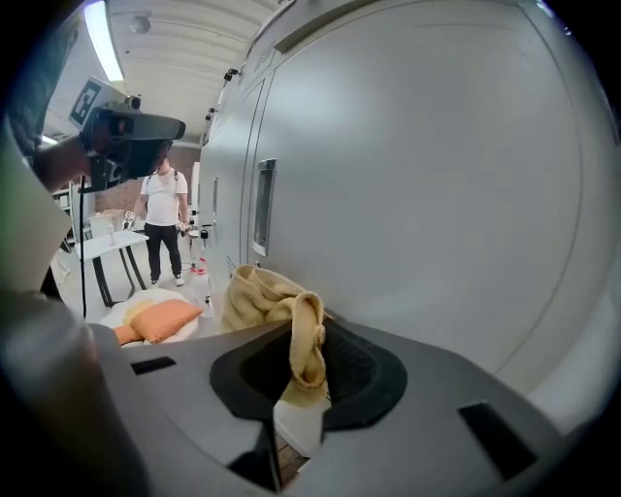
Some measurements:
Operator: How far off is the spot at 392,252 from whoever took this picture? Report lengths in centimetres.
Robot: Approximately 7.0 cm.
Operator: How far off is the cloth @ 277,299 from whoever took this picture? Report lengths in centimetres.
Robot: Approximately 11.3 cm.
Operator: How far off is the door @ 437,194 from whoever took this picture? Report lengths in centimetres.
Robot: Approximately 5.2 cm.
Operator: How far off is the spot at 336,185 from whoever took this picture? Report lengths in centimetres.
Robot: Approximately 8.9 cm.
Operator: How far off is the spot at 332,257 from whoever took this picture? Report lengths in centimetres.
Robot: Approximately 9.9 cm.
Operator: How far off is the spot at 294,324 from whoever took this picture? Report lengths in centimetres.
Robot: Approximately 9.1 cm.
